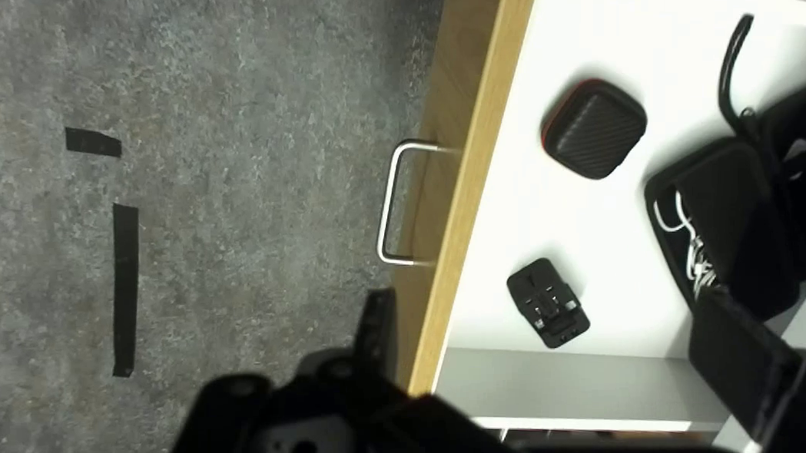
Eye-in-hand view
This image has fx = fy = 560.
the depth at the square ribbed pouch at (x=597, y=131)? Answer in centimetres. Close to 44.5 cm.
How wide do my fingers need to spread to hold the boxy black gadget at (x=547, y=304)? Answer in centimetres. roughly 5.0 cm
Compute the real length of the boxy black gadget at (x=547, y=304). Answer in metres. 0.084 m or so.
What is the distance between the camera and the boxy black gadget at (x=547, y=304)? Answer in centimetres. That's 51.9 cm.
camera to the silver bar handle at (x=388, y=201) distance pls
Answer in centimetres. Somewhere near 43.6 cm.
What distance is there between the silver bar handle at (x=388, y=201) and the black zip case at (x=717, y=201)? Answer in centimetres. They're about 28.3 cm apart.
